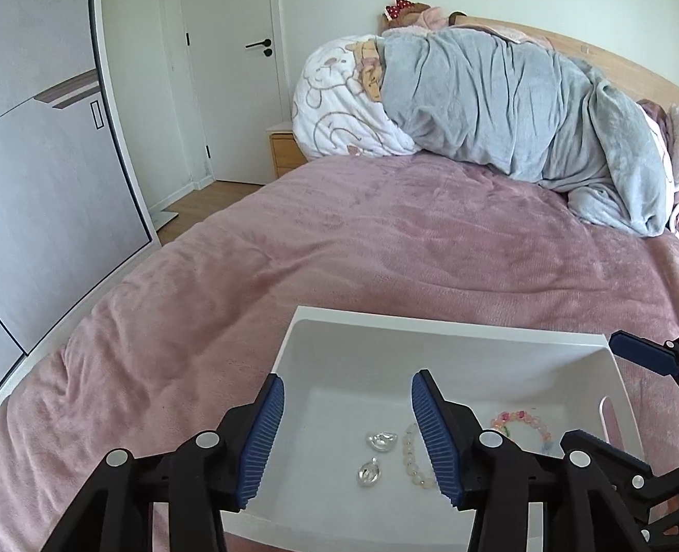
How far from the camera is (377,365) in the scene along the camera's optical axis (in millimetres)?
271

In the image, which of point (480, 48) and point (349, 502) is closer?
point (349, 502)

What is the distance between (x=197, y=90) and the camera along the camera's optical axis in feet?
6.221

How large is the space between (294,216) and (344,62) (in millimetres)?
537

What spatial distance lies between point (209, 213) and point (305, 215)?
163.5 cm

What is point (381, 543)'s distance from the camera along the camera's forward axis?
0.386 ft

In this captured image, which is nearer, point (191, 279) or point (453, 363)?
point (453, 363)

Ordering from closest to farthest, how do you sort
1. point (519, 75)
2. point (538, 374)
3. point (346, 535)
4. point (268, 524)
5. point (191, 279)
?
point (268, 524) → point (346, 535) → point (538, 374) → point (191, 279) → point (519, 75)

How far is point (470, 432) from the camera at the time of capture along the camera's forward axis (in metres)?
0.079

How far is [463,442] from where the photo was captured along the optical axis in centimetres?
7.5

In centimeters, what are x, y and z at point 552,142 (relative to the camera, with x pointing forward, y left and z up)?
(63.9, -55.1, 36.1)

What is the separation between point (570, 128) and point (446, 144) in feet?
1.148

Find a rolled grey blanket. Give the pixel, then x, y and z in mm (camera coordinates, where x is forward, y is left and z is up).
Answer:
(522,114), at (641, -464, 427)

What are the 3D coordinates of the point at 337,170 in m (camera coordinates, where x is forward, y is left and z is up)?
(0.720, 0.004, 0.250)

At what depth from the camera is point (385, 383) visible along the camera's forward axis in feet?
0.931

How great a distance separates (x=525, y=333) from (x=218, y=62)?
2296mm

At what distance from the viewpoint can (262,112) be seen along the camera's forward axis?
1.789 meters

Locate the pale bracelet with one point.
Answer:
(413, 461)

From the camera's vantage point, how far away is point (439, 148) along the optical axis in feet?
2.658
